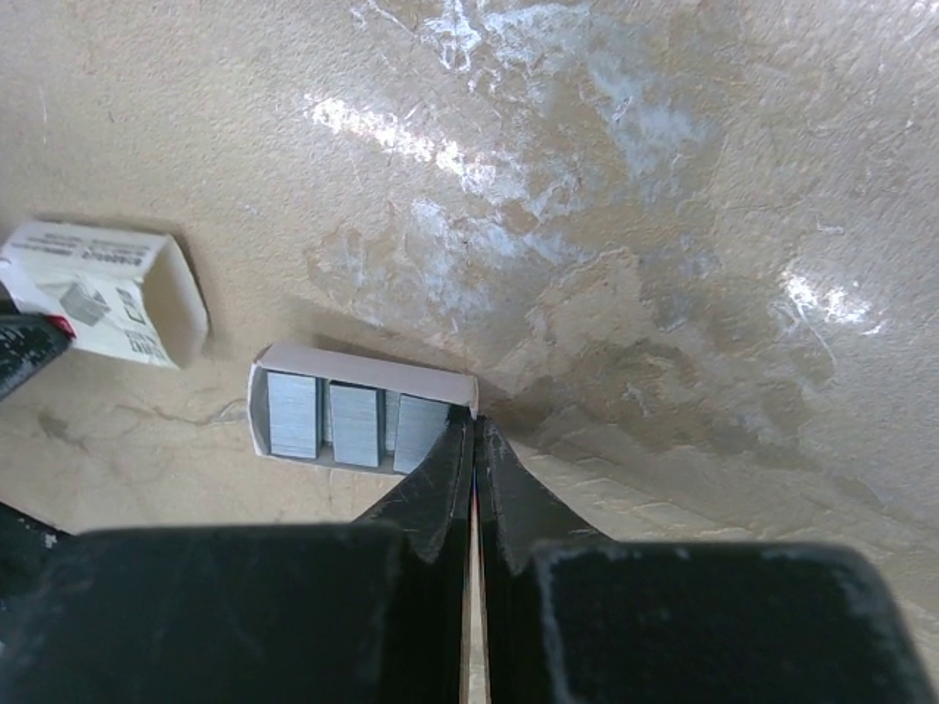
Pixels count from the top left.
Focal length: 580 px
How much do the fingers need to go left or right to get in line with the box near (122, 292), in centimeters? 9.4 cm to the left.
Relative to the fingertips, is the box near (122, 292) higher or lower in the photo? Higher.
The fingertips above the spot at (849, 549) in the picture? Yes.
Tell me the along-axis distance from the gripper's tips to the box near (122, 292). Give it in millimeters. 30 mm.
